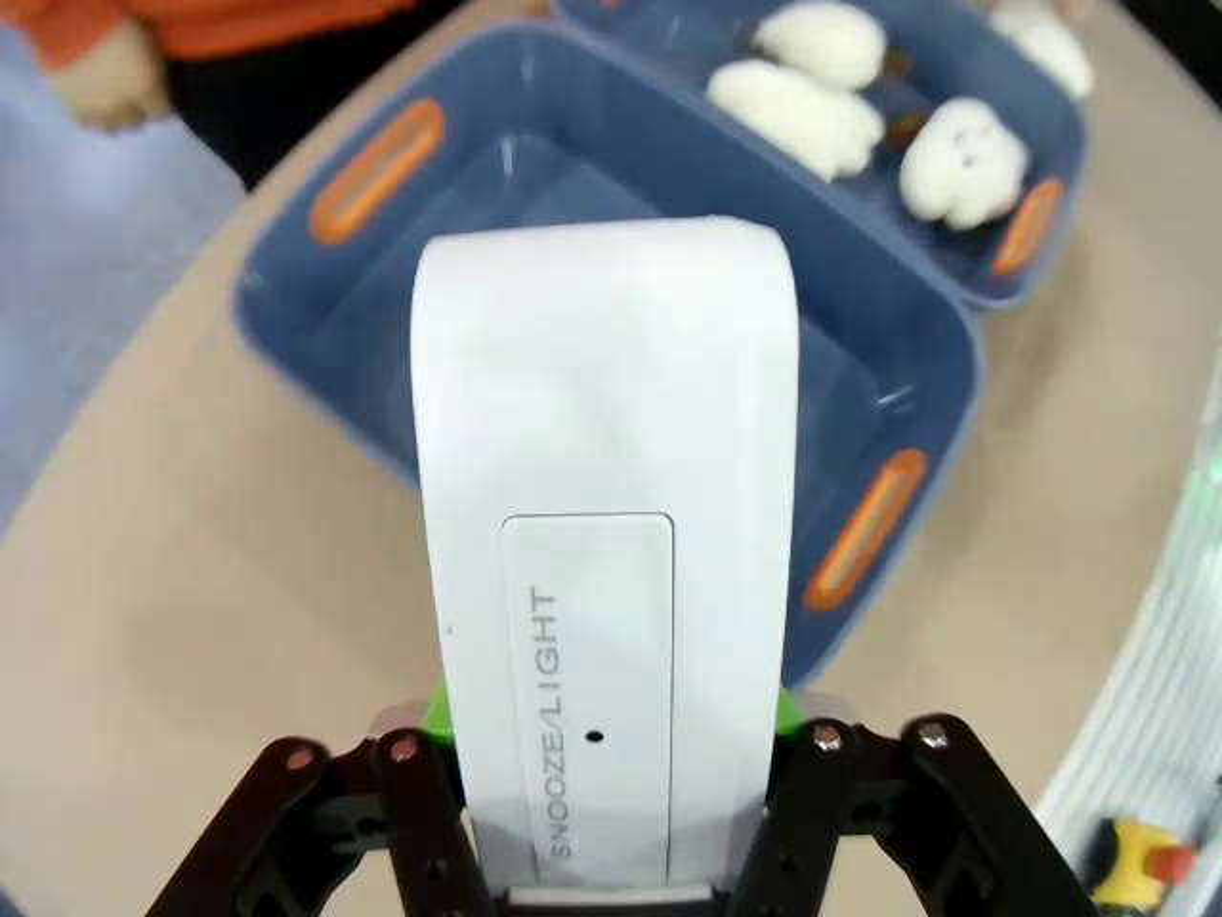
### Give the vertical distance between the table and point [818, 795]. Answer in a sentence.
Its height is 24.3 centimeters.

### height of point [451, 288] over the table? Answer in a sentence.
It's 25.5 centimeters up.

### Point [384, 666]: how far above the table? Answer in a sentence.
It's 0.0 centimeters up.

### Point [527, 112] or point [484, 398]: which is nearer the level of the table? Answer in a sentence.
It's point [527, 112].

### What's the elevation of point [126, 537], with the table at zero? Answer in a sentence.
Its height is 0.0 centimeters.

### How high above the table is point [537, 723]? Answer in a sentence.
Its height is 23.6 centimeters.

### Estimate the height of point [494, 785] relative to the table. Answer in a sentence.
Its height is 23.2 centimeters.

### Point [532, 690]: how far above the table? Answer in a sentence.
It's 23.8 centimeters up.

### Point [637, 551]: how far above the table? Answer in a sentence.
It's 24.7 centimeters up.

